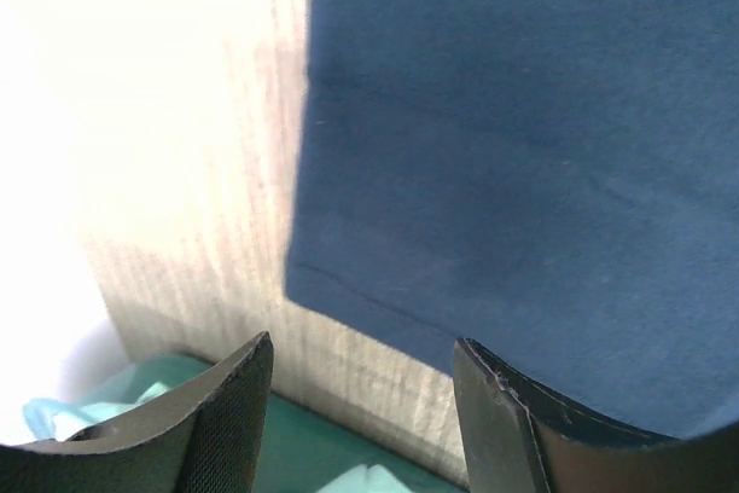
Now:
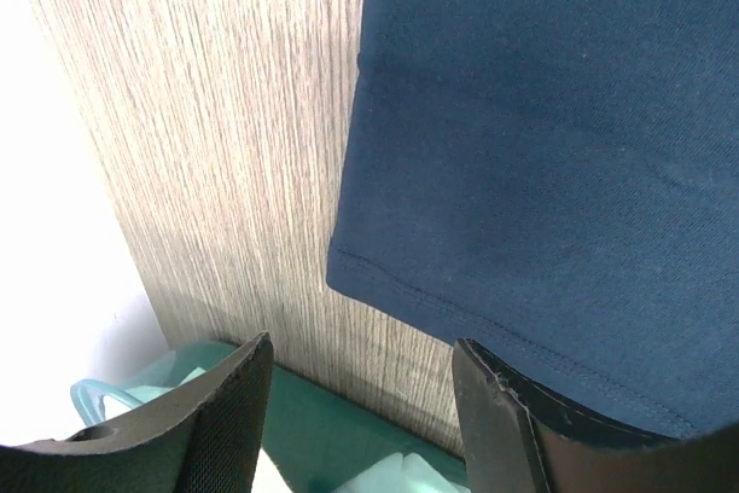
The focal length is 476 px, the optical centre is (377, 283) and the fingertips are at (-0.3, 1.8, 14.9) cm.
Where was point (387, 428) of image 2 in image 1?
[351, 439]
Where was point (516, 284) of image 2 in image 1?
[471, 294]
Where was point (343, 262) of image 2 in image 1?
[301, 274]
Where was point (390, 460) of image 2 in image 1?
[354, 473]
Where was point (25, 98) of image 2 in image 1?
out of view
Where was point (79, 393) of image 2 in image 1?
[31, 412]
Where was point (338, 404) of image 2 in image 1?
[302, 416]
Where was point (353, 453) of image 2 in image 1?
[316, 466]
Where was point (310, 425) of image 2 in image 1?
[273, 439]
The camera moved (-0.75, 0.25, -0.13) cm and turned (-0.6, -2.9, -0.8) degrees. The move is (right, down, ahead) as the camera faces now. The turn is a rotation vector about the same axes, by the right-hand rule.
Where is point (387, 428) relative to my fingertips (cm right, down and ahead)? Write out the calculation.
Same point in image 1: (351, 439)
Lens distortion: small
Corrected for the turn = (351, 439) rotated by (0.6, 2.9, 0.8) degrees = (373, 433)
Disparity in x = 373 − 387 = -14 px
Pixels from centre = 373 − 377 = -4 px
Depth = (focal length × move right − pixels from centre × move ahead) / disparity = (476 × (-0.75) − (-4) × (-0.13)) / (-14) = (-357 − 0.52) / (-14) = -357.52 / (-14) = 25.5 cm
Right of the camera = (x − centre x) × depth / focal length = (387 − 377) × 25.5 / 476 = 0.5 cm
Down from the camera = (y − centre y) × depth / focal length = (428 − 283) × 25.5 / 476 = 7.8 cm
From the fingertips = (right, down, depth) − fingertips = (0.5, 7.8, 25.5) − (-0.3, 1.8, 14.9) = (0.8, 6.0, 10.6) cm
If I closed now, would that point be between the fingertips? no
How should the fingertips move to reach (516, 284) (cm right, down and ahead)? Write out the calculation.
Same point in image 1: (471, 294)
Lens distortion: small
Corrected for the turn = (471, 294) rotated by (0.6, 2.9, 0.8) degrees = (496, 291)
Disparity in x = 496 − 516 = -20 px
Pixels from centre = 496 − 377 = 119 px
Depth = (focal length × move right − pixels from centre × move ahead) / disparity = (476 × (-0.75) − 119 × (-0.13)) / (-20) = (-357 − (-15.47)) / (-20) = -341.53 / (-20) = 17.1 cm
Right of the camera = (x − centre x) × depth / focal length = (516 − 377) × 17.1 / 476 = 5.0 cm
Down from the camera = (y − centre y) × depth / focal length = (284 − 283) × 17.1 / 476 = 0.0 cm
From the fingertips = (right, down, depth) − fingertips = (5.0, 0.0, 17.1) − (-0.3, 1.8, 14.9) = (5.3, -1.8, 2.2) cm
If I closed now, would that point be between the fingertips? no
